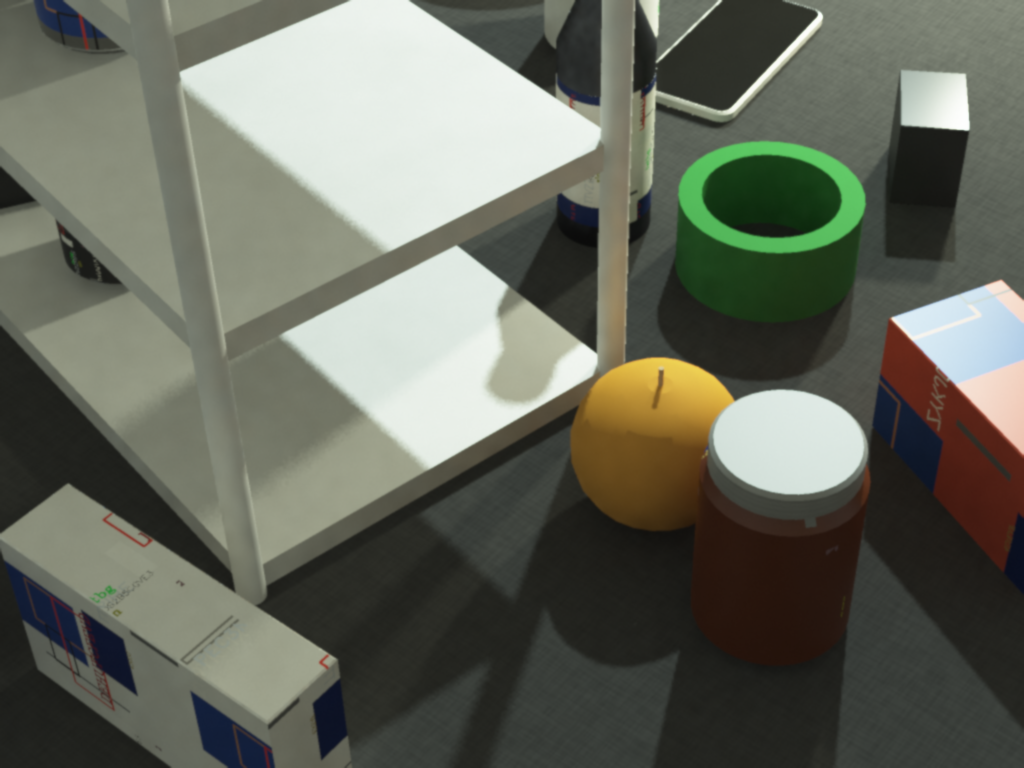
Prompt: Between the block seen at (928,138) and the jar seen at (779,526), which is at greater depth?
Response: the block

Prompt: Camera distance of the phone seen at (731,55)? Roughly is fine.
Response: 1173 mm

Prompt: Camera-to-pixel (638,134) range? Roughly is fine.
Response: 997 mm

